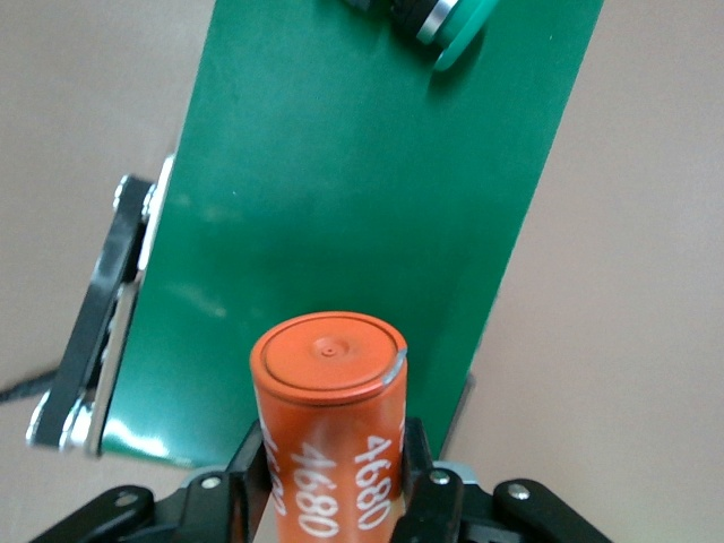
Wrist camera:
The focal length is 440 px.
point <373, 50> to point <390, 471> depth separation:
46 millimetres
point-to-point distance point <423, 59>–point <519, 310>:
170 millimetres
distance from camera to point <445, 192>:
189 millimetres
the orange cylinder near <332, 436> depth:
115 millimetres
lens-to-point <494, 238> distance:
195 millimetres
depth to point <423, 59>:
179 millimetres
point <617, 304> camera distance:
294 millimetres
